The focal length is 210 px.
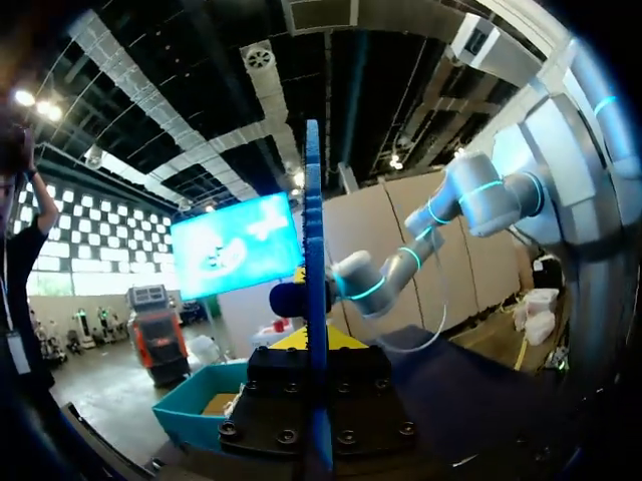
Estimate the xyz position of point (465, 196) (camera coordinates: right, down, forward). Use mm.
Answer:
(308, -102, 359)

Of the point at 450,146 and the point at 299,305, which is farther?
the point at 450,146

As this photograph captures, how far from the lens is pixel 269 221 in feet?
5.093

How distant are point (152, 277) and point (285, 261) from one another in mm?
6797

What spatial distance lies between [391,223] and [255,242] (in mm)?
1412

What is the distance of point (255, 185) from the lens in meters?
6.867

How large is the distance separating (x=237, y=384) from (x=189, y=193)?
24.774 ft

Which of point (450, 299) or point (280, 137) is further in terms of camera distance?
point (280, 137)

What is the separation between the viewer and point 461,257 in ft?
6.948

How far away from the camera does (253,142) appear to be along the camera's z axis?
16.793 feet

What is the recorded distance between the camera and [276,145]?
5.351 meters

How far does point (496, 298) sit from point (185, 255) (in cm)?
349.9

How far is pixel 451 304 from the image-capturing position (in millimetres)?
2074

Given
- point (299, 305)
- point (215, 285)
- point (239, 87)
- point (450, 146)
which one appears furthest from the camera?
point (450, 146)

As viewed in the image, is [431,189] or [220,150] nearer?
[431,189]

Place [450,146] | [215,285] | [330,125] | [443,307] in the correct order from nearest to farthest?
[215,285] < [443,307] < [330,125] < [450,146]

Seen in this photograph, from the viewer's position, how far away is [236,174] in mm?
5900

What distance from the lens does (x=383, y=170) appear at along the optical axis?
7274mm

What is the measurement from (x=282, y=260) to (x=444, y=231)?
1.860 meters

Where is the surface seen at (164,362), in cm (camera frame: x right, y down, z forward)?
(-217.9, 164.4, 205.2)

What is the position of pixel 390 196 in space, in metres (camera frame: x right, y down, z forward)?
(0.784, -0.532, 2.184)

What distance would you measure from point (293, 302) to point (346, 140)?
6199 mm

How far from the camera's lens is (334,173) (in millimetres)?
7184
